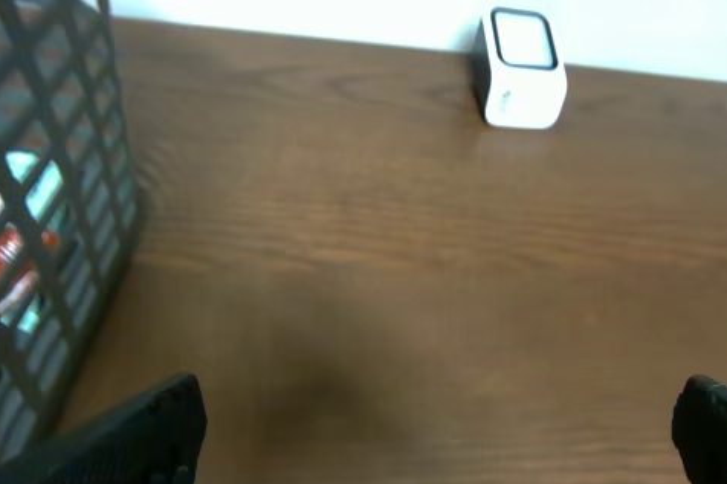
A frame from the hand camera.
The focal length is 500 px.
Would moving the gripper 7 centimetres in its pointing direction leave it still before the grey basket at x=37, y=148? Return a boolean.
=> True
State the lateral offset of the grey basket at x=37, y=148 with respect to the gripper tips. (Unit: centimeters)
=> Left 16.1 centimetres.
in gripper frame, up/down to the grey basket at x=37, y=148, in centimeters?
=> Up 1.3 centimetres.
